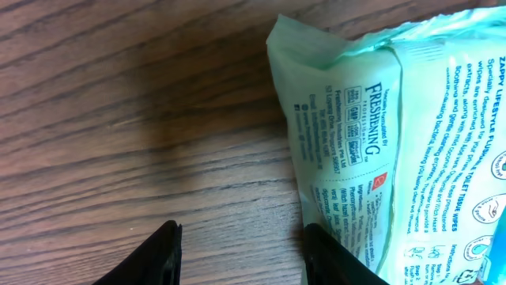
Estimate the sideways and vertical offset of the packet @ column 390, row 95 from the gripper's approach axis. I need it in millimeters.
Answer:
44 to the right, then 51 up
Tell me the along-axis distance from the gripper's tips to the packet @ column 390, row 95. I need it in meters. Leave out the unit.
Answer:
0.006
